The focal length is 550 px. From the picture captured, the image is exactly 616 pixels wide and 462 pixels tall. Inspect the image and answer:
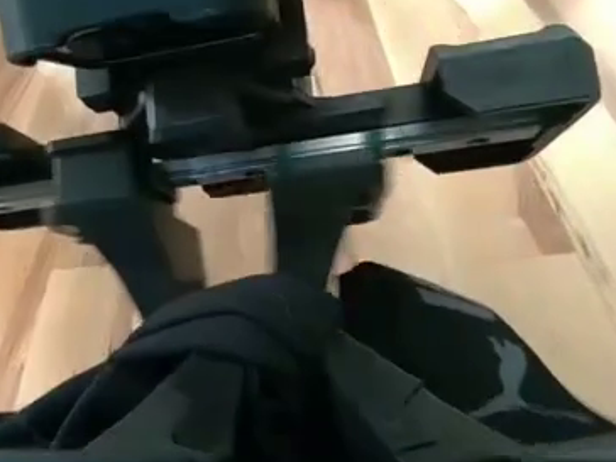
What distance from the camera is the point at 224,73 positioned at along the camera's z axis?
0.139m

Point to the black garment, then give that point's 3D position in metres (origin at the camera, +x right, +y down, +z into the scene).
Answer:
(232, 329), at (-0.013, 0.017, 0.095)

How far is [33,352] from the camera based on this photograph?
0.216 metres

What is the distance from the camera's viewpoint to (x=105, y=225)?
0.143 m

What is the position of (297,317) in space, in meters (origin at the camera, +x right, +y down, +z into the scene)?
(-0.002, 0.016, 0.100)

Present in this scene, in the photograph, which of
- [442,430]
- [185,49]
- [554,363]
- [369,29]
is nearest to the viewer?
[442,430]

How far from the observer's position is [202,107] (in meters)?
0.137

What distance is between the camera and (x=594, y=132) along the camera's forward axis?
28.2cm

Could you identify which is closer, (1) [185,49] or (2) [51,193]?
(1) [185,49]

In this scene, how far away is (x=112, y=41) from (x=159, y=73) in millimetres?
35

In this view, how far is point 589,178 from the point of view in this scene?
26.2cm

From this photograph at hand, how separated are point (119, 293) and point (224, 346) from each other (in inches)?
6.42

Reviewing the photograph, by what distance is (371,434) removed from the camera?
67mm

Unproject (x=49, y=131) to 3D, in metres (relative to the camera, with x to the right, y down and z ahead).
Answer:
(-0.162, -0.063, 0.326)

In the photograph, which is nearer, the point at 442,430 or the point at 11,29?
the point at 442,430

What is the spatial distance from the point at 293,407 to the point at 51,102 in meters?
0.331

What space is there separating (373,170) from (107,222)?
71mm

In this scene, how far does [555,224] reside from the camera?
24.5cm
